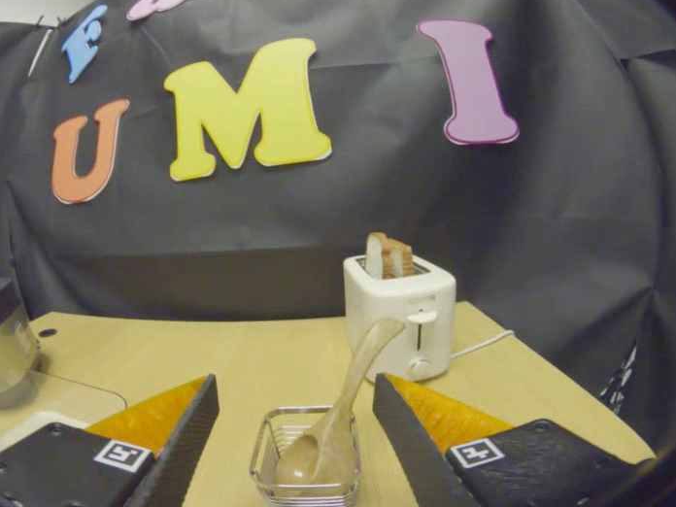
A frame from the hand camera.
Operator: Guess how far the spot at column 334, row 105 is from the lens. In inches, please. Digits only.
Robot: 21.9
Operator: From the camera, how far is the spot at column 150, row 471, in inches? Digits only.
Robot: 2.2
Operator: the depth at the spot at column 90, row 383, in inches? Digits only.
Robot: 14.1
